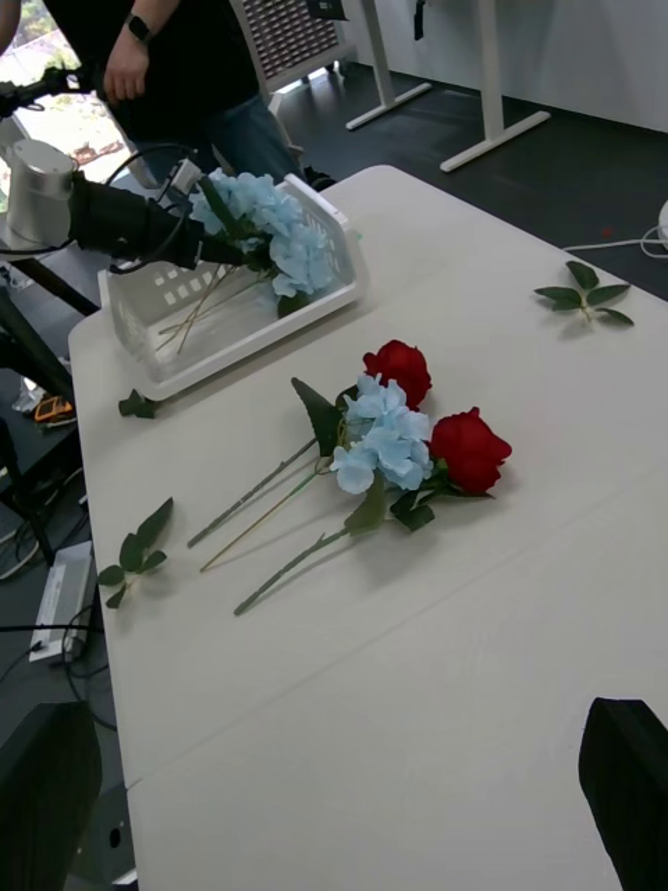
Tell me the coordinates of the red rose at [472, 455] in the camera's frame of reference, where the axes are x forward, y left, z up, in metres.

(0.510, -0.135, -0.008)

